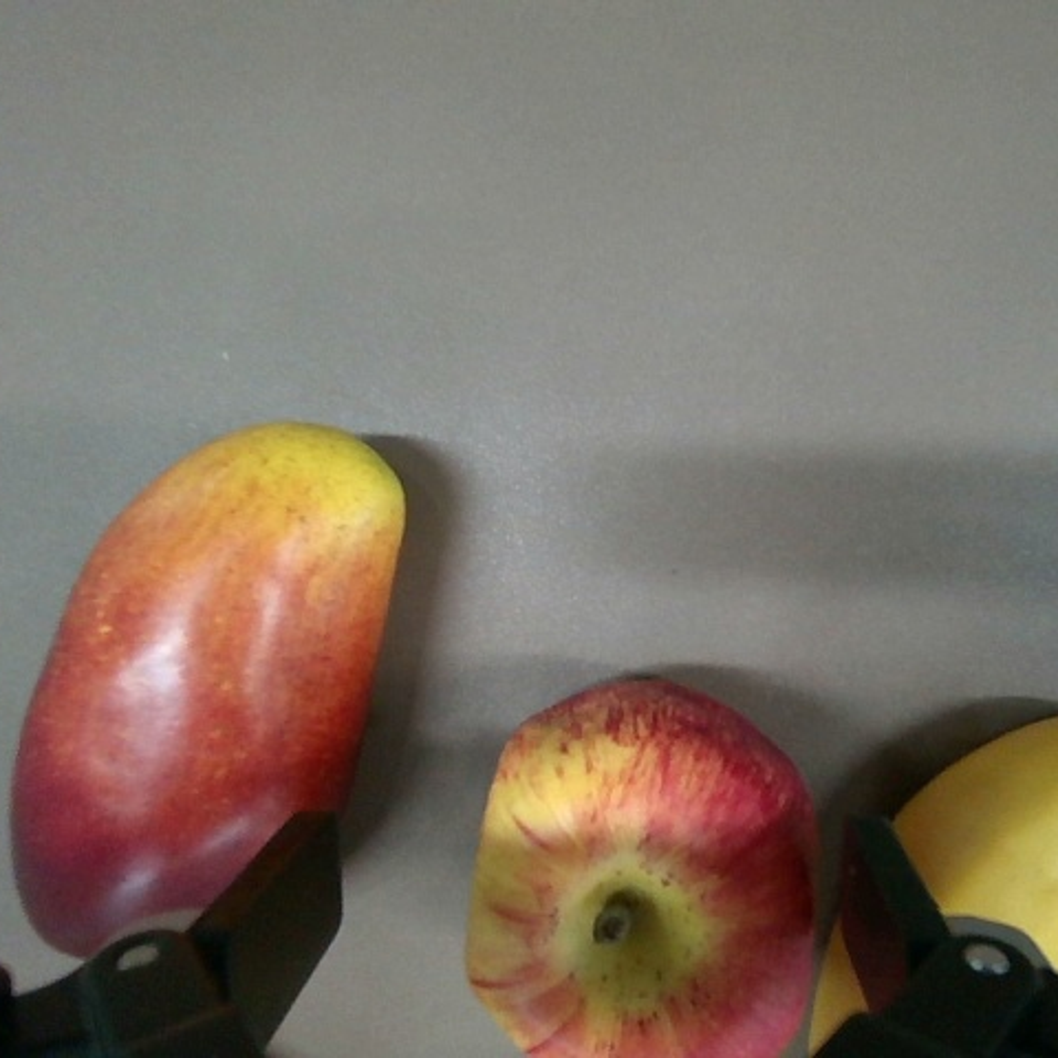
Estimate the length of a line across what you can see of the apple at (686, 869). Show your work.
Actual span ≈ 5.9 cm
Endpoints: (478, 863), (812, 874)
Apparent span = sqrt((812 - 478)^2 + (874 - 863)^2) = 334 px
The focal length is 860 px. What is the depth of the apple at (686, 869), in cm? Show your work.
Depth = focal length * actual span / apparent span = 860 * 5.9 / 334 = 15.2 cm
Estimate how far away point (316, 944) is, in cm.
14.1
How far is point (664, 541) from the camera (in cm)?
20.4
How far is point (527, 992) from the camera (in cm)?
14.4
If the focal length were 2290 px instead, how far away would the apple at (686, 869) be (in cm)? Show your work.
Depth = focal length * actual span / apparent span = 2290 * 5.9 / 334 = 40.5 cm
